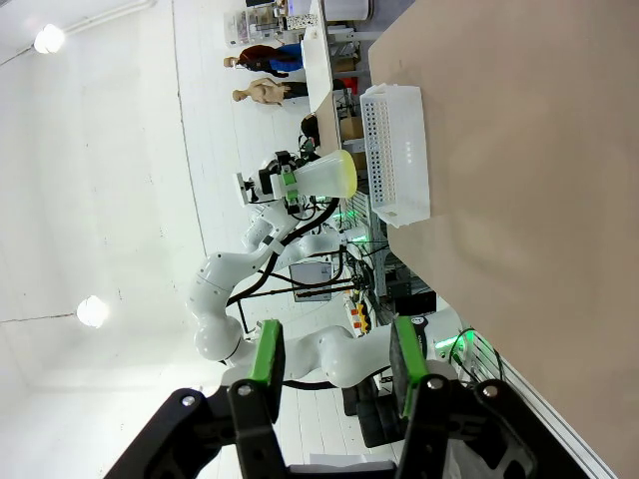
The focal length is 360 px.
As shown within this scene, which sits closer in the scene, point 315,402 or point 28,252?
point 315,402

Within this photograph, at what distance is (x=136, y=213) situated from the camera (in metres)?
4.241

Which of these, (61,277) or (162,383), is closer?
(162,383)

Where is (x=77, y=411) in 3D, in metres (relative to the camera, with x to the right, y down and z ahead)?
(-2.907, 1.980, 3.303)

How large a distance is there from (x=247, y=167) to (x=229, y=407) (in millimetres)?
4413

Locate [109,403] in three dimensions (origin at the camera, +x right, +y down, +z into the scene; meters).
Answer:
(-2.503, 1.868, 3.488)

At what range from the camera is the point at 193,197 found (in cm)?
430.6

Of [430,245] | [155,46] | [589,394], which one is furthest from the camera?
[155,46]

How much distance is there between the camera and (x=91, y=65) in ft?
11.922

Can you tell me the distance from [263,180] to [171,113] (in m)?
3.906

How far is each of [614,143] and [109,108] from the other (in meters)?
4.941

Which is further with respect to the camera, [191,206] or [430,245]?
[191,206]

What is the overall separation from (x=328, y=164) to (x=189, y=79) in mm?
4034

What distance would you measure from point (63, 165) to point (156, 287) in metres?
2.138

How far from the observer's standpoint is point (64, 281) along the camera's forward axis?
4.266 metres

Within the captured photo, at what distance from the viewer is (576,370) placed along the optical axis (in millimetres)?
321

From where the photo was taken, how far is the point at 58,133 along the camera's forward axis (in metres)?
3.764

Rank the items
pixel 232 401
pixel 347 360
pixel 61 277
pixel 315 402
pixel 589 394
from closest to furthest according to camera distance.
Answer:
pixel 232 401 < pixel 589 394 < pixel 347 360 < pixel 315 402 < pixel 61 277

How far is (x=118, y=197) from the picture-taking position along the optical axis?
163.38 inches

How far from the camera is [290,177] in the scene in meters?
0.745

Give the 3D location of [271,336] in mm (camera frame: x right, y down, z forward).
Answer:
(-19, 35, 136)

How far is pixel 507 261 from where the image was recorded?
460 millimetres

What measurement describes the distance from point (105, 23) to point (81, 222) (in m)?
2.702
